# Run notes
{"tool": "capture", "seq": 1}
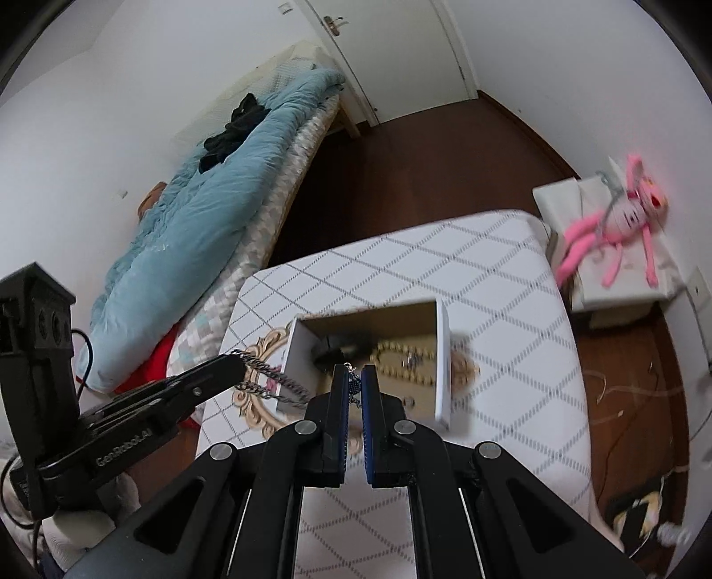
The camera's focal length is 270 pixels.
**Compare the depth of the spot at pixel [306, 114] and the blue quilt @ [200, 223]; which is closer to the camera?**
blue quilt @ [200, 223]

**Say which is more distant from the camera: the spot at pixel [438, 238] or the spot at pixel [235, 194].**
spot at pixel [235, 194]

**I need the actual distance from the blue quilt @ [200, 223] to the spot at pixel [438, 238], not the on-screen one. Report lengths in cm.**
53.0

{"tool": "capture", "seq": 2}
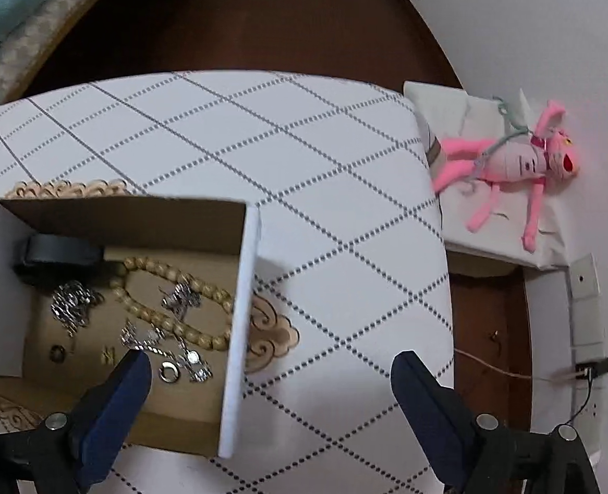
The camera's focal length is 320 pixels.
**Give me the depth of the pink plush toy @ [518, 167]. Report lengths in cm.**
53.7

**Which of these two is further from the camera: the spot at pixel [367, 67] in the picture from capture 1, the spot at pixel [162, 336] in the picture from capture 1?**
spot at pixel [367, 67] in the picture from capture 1

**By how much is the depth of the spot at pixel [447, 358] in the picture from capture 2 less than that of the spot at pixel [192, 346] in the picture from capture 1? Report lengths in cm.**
29.5

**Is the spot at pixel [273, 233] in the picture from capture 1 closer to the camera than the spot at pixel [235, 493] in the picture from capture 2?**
no

